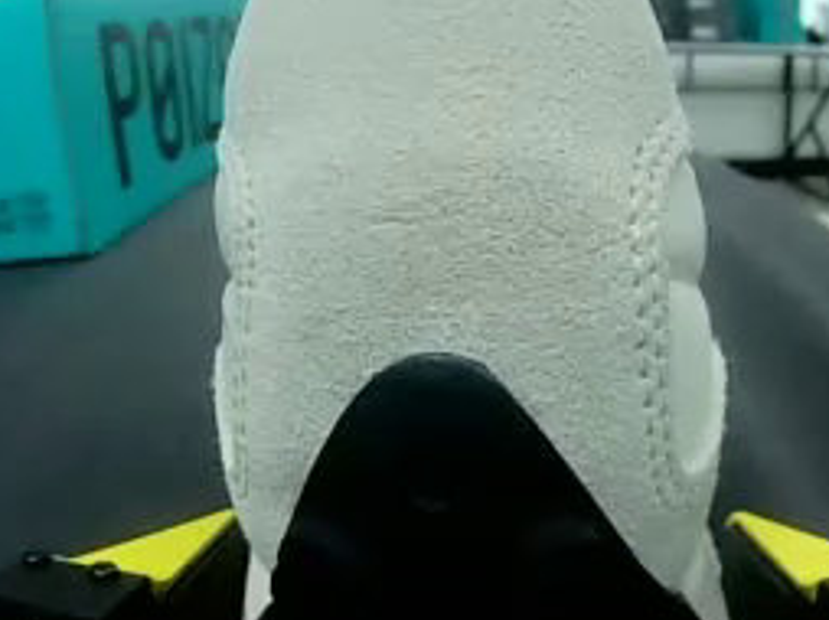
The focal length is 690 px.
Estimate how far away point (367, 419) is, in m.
0.07
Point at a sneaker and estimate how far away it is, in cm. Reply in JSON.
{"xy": [458, 155], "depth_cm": 7.2}
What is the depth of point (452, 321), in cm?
7.2
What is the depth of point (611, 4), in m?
0.08
